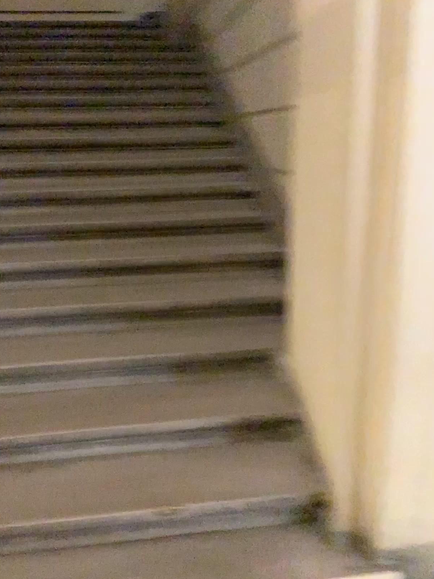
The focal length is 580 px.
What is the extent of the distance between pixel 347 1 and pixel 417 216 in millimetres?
589

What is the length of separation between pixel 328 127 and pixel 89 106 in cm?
303

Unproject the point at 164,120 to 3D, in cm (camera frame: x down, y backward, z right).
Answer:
(-122, -413, -38)

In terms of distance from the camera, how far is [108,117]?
4.14 m

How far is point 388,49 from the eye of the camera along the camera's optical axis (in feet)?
4.91

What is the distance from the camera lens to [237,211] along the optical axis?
10.6 ft

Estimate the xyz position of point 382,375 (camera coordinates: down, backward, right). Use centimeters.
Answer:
(25, -168, 48)

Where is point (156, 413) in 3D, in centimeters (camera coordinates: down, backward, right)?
(47, -220, -23)

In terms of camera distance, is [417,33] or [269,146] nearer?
[417,33]

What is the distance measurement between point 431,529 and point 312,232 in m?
1.00

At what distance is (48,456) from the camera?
2.10m

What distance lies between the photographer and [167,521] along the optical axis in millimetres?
1897

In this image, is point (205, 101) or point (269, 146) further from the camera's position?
point (205, 101)

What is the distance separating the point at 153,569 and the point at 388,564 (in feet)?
2.41

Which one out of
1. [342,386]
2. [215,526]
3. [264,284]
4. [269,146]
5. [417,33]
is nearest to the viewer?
[417,33]

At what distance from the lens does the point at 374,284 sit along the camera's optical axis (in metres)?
1.64

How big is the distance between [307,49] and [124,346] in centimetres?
137

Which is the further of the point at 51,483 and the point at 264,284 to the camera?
the point at 264,284

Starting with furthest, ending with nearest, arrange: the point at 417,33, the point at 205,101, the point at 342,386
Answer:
the point at 205,101, the point at 342,386, the point at 417,33

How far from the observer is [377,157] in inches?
61.8

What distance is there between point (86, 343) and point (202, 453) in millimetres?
698

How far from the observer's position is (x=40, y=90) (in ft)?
14.7

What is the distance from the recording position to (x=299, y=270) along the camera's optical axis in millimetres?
2015
